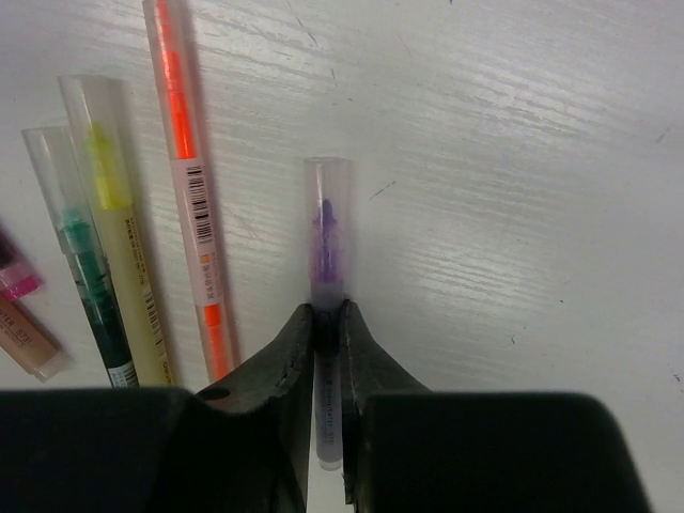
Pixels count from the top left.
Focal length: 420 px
Looking at the spot at (106, 17) and the spot at (450, 302), the camera sits closer to the spot at (106, 17).
The 3D distance between the spot at (450, 302) and the spot at (580, 37) comes to 8.8 cm.
Of the spot at (580, 37) and the spot at (541, 278), the camera is closer to the spot at (580, 37).
